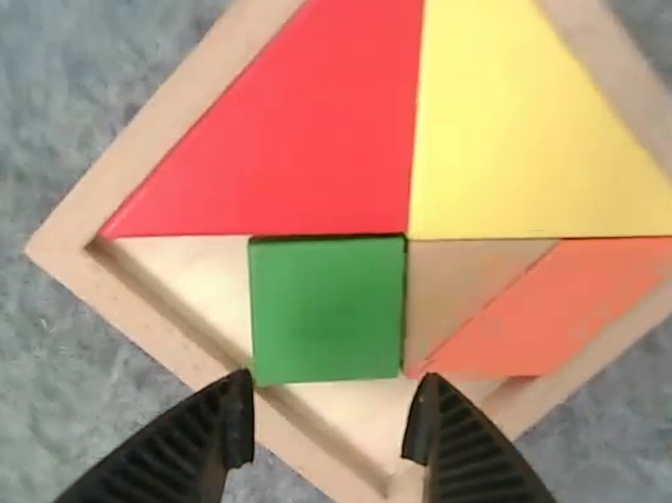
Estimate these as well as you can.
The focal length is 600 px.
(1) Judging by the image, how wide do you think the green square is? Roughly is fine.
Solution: Approximately 4 cm
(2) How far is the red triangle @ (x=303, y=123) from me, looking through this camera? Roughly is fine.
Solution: Approximately 13 cm
